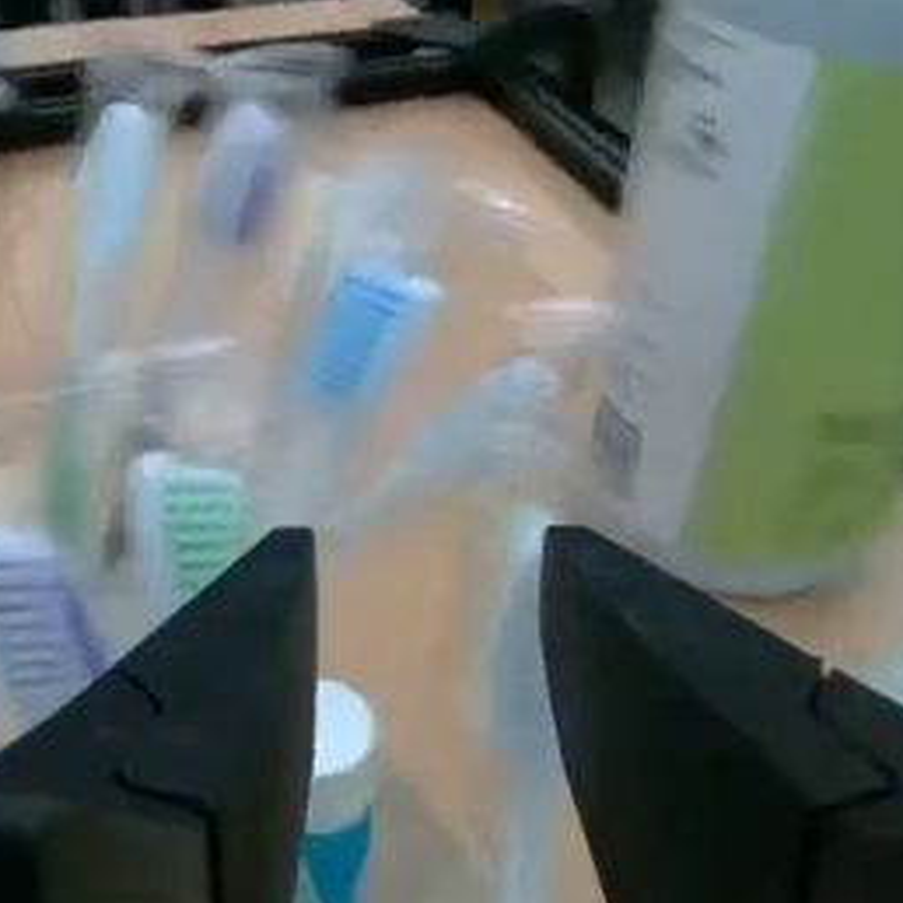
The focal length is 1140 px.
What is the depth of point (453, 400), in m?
0.45
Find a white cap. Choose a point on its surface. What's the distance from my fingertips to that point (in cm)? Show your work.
Where the fingertips would meet: at (426, 570), depth ≈ 10.9 cm
White cap: at (348, 778), depth ≈ 21.1 cm
Ahead = object depth − fingertip depth = 21.1 − 10.9 = 10.2 cm
Right of the fingertips ≈ -0.5 cm
Down from the fingertips ≈ 5.6 cm
Total distance = √(ahead² + right² + down²) = √(10.2² + (-0.5)² + 5.6²) = 11.6 cm
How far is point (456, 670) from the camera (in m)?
0.35
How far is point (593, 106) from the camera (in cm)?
71.6
